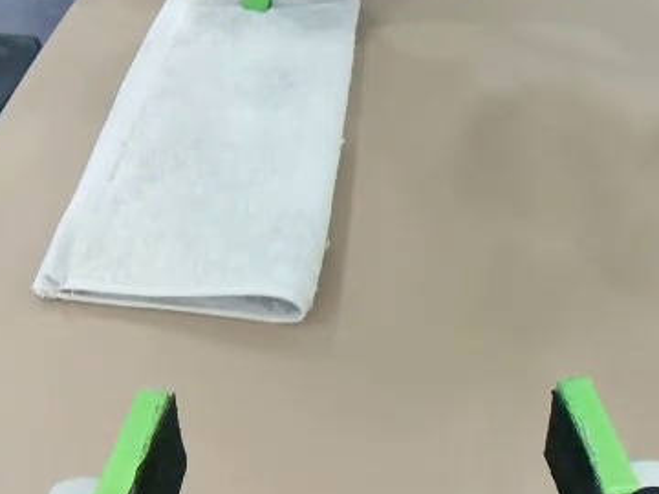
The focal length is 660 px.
Question: how far away is pixel column 418, row 359 from the camera in this shot
Answer in a sentence.
Answer: Pixel column 418, row 359 lies at roughly 349 mm from the camera.

Question: From the camera's point of view, which is nearer: pixel column 151, row 289 or pixel column 498, row 22? Answer in a sentence.
Answer: Looking at pixel column 151, row 289 and pixel column 498, row 22, the camera sits closer to pixel column 151, row 289.

Question: How far from the camera would you say pixel column 233, row 59 is? Answer in a sentence.
Answer: The photo places pixel column 233, row 59 at a depth of 501 mm.

Question: How far away from the viewer does pixel column 288, row 169 sit? Answer in a sentence.
Answer: Pixel column 288, row 169 has a depth from the camera of 431 mm.

